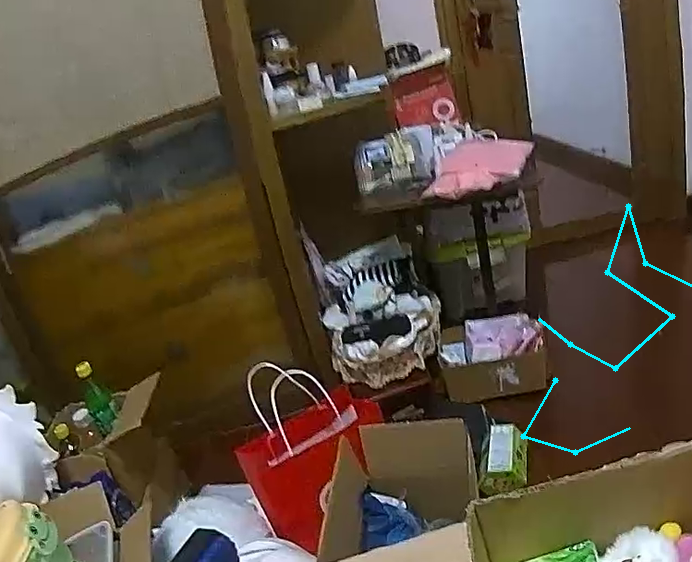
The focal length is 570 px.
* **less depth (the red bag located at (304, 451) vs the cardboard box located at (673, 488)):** the cardboard box
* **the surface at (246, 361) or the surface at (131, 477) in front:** the surface at (131, 477)
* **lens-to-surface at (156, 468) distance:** 1.069 m
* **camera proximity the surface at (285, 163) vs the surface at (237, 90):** the surface at (237, 90)
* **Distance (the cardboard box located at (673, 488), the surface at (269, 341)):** 1.162 m
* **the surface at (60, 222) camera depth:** 1.238 m
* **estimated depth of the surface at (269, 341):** 1.391 m
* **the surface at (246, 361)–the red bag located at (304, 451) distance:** 0.611 m
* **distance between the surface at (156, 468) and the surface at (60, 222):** 0.615 m
